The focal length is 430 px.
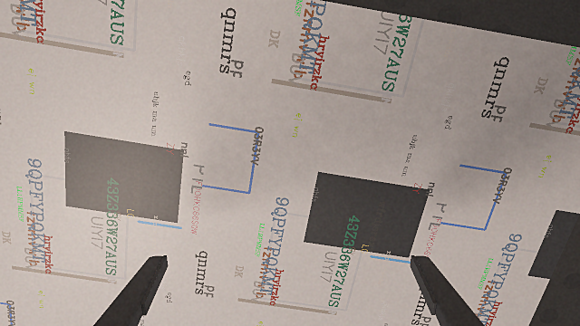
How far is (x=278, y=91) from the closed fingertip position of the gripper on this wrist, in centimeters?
7.5

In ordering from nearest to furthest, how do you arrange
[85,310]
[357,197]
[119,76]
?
[119,76] → [357,197] → [85,310]

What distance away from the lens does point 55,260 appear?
8.86 inches

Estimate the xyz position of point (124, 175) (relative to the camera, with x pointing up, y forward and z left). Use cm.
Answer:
(-0.6, 20.8, 8.0)

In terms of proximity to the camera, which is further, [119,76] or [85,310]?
[85,310]

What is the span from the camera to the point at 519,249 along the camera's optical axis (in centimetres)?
22.1

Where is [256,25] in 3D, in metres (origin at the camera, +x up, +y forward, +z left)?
(0.059, 0.183, 0.014)

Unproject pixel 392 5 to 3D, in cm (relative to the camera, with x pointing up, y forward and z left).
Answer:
(6.6, 18.0, -4.3)

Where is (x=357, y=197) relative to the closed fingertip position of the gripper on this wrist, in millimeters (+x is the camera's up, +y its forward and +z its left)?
(25, 25, -34)

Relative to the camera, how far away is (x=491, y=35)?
18.4 centimetres

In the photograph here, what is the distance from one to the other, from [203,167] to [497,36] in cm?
14.4

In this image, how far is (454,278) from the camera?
228 mm

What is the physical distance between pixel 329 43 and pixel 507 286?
0.526 feet

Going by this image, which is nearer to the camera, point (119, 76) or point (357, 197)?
point (119, 76)

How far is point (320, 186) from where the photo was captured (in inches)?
8.24

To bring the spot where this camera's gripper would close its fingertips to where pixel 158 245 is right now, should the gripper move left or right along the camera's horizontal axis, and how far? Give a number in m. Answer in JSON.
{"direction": "left", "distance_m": 0.068}

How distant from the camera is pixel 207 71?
7.47 inches

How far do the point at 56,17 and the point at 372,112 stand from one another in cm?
14.3

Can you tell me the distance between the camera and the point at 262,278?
22.8 centimetres

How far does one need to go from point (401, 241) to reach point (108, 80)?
16.1cm

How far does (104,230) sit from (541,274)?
0.229 metres

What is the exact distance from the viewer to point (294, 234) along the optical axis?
0.718 feet

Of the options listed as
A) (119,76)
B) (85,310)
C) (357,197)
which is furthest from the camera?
(85,310)

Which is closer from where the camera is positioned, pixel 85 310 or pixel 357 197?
pixel 357 197

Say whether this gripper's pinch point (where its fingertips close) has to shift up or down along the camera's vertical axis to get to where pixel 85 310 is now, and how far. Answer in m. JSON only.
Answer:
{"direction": "down", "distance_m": 0.039}

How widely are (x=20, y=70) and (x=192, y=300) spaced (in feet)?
0.461

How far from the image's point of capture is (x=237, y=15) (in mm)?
182
